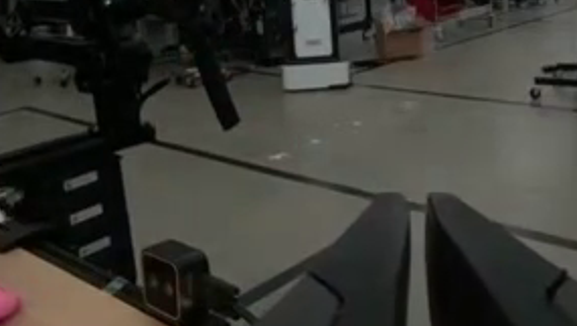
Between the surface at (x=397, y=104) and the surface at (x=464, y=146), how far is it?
3.1 ft

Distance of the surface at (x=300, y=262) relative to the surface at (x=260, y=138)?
4.8 ft

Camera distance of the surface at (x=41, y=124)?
12.9 ft

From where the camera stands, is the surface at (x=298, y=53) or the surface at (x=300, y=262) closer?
The surface at (x=300, y=262)

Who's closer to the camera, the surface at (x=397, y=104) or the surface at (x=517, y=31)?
The surface at (x=397, y=104)

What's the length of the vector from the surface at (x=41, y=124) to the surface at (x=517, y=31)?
12.8 ft

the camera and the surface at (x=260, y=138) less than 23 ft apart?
Yes

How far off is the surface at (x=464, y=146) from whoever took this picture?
10.8 ft

